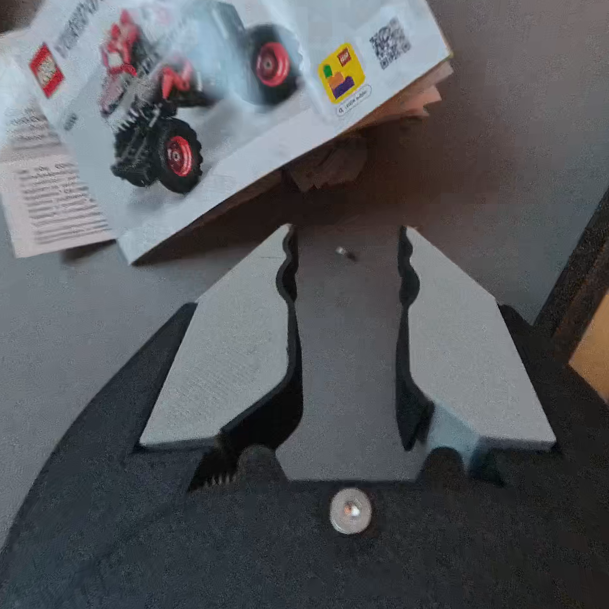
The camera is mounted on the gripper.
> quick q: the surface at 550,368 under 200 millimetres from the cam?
Yes
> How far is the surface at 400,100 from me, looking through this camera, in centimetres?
Roughly 13.6 centimetres
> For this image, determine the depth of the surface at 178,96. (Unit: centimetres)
Roughly 16.6 centimetres
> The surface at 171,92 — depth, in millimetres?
Roughly 167 millimetres
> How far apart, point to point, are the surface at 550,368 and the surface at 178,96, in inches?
Roughly 7.2 inches
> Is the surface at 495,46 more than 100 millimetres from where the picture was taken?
Yes
